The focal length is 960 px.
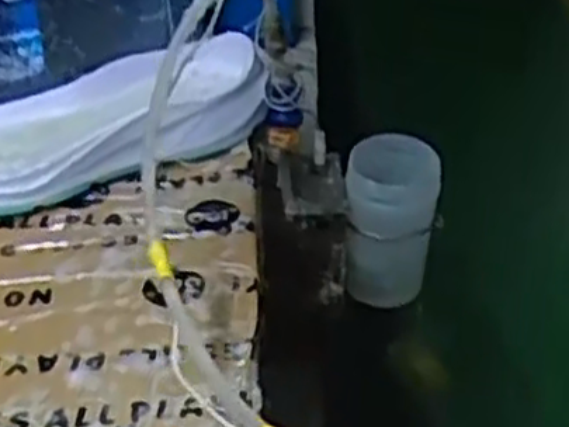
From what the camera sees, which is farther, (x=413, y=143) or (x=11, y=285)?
(x=413, y=143)

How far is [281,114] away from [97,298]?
200 mm

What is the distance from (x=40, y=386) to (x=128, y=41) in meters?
0.279

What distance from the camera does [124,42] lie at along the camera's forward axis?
67.8 centimetres

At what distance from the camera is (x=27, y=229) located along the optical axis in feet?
1.947

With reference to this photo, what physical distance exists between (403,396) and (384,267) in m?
0.241

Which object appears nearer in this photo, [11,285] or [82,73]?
[11,285]

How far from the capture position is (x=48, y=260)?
0.573 m

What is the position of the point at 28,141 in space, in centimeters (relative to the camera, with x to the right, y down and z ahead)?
(-16.4, -4.6, 64.9)

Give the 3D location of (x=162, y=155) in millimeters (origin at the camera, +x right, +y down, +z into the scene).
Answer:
(-78, -37, 636)

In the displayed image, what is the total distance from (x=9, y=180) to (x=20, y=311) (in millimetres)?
95

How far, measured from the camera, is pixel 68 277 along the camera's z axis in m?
0.561

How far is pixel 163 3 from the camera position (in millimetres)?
685

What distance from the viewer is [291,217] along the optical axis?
2.355 ft

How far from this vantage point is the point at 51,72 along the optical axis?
2.330 feet

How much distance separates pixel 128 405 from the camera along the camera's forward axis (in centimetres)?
47.5

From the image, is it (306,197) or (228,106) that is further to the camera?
(306,197)

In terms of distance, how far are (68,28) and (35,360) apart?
27.2 centimetres

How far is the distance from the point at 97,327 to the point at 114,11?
250 millimetres

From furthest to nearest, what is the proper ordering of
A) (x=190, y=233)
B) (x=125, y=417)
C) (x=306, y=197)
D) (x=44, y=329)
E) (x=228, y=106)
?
(x=306, y=197) > (x=228, y=106) > (x=190, y=233) > (x=44, y=329) > (x=125, y=417)

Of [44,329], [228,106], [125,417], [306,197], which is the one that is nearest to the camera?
[125,417]

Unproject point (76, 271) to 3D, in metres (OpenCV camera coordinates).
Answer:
(-0.118, 0.034, 0.566)

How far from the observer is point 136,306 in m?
0.534
